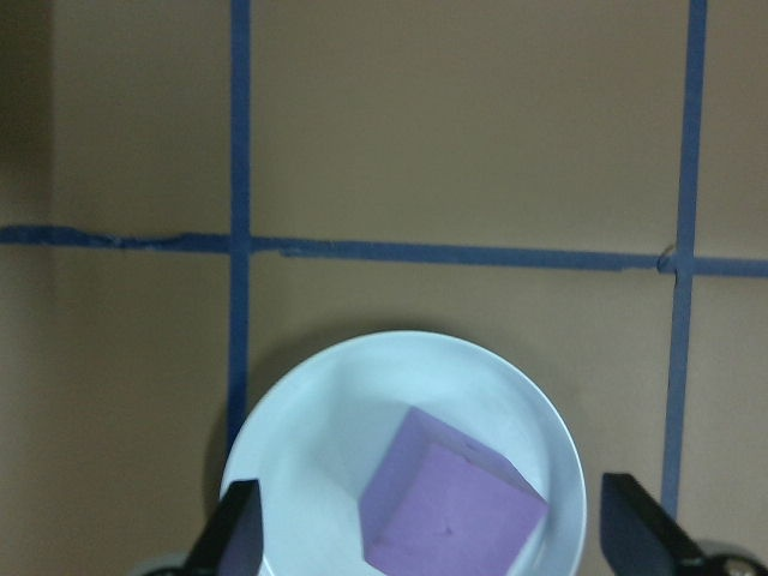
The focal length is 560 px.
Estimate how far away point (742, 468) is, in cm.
31.0
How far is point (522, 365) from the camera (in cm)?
29.9
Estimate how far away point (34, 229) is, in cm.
28.2
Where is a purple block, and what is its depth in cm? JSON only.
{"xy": [449, 509], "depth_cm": 24.5}
